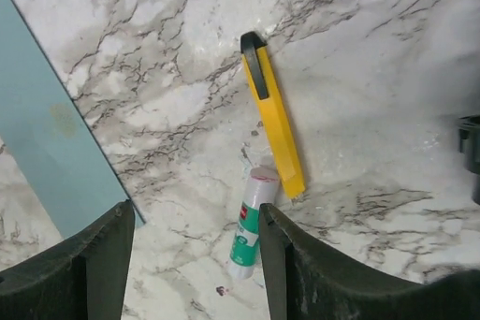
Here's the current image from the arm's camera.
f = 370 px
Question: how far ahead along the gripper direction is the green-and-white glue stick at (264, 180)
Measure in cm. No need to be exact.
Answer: 6

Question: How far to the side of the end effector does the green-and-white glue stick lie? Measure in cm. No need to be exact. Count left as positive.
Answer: -4

